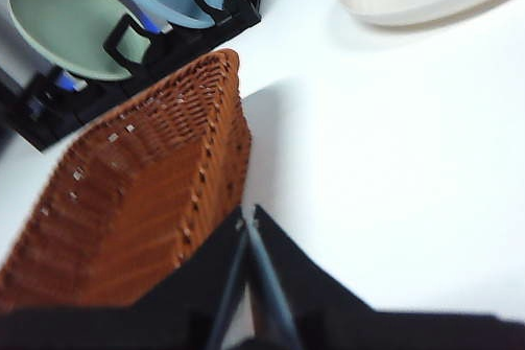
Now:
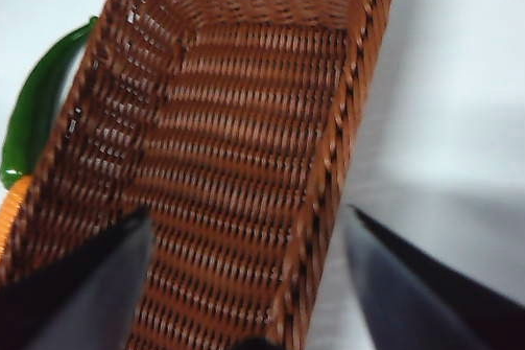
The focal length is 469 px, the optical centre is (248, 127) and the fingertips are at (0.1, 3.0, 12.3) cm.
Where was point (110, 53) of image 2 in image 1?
[59, 201]
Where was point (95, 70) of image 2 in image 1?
[46, 215]
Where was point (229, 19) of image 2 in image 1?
[154, 160]
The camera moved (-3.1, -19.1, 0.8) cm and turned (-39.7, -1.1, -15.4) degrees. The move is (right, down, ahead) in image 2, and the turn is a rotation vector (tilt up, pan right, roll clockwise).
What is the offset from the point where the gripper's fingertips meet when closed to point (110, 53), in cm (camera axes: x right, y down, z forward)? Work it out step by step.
Match in image 1: (59, 201)
Lens distortion: small
With the camera's turn undone = (59, 201) rotated by (39.7, 1.1, 15.4) degrees = (70, -215)
Parallax in y = -215 − 53 = -268 px
Pixels from centre = -215 − 127 = -342 px
Depth = (focal length × move down − pixels from centre × move ahead) ÷ parallax = (469 × (-19.1) − (-342) × 0.8) ÷ (-268) = (-8957.9 − (-273.6)) ÷ (-268) = -8684.3 ÷ (-268) = 32.4 cm
Right of the camera = (x − centre x) × depth ÷ focal length = (110 − 248) × 32.4 ÷ 469 = -9.5 cm
Down from the camera = (y − centre y) × depth ÷ focal length = (53 − 127) × 32.4 ÷ 469 = -5.1 cm
Offset = (right, down, depth) − fingertips = (-9.5, -5.1, 32.4) − (0.1, 3.0, 12.3) = (-9.6, -8.1, 20.1) cm
Between the fingers? no
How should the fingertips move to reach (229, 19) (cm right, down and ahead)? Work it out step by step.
Match in image 1: (154, 160)
Lens distortion: small
With the camera's turn undone = (154, 160) rotated by (39.7, 1.1, 15.4) degrees = (187, -240)
Parallax in y = -240 − 19 = -259 px
Pixels from centre = -240 − 127 = -367 px
Depth = (focal length × move down − pixels from centre × move ahead) ÷ parallax = (469 × (-19.1) − (-367) × 0.8) ÷ (-259) = (-8957.9 − (-293.6)) ÷ (-259) = -8664.3 ÷ (-259) = 33.5 cm
Right of the camera = (x − centre x) × depth ÷ focal length = (229 − 248) × 33.5 ÷ 469 = -1.4 cm
Down from the camera = (y − centre y) × depth ÷ focal length = (19 − 127) × 33.5 ÷ 469 = -7.7 cm
Offset = (right, down, depth) − fingertips = (-1.4, -7.7, 33.5) − (0.1, 3.0, 12.3) = (-1.5, -10.7, 21.2) cm
Between the fingers? no
